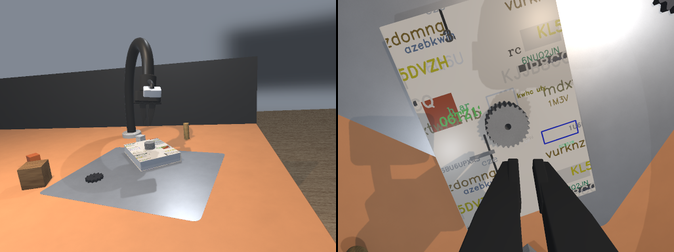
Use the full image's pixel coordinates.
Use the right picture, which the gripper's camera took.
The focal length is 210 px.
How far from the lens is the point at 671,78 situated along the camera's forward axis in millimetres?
233

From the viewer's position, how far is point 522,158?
0.202 m

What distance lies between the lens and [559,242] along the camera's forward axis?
0.220 feet

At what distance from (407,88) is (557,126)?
13.5 centimetres

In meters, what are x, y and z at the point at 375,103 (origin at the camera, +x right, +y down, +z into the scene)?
(-0.125, -0.022, 0.202)

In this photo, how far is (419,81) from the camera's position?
173mm

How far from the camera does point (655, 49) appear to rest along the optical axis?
0.222 m

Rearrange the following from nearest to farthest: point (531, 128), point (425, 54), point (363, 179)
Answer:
point (425, 54) < point (531, 128) < point (363, 179)

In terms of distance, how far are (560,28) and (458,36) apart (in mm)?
85

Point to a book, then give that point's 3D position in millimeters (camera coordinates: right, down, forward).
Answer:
(483,73), at (-19, -44, 178)

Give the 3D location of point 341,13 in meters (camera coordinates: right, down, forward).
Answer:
(-0.140, -0.096, 0.181)

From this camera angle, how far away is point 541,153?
203 millimetres

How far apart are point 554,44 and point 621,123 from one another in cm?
12.6

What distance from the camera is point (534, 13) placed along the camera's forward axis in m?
0.171

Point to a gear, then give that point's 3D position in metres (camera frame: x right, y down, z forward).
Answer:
[505, 118], at (-0.001, -0.006, 0.167)

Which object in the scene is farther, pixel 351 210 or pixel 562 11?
pixel 351 210

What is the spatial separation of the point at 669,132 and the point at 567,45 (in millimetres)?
162

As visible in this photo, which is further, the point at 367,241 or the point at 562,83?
the point at 367,241

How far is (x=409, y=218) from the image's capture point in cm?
23.6
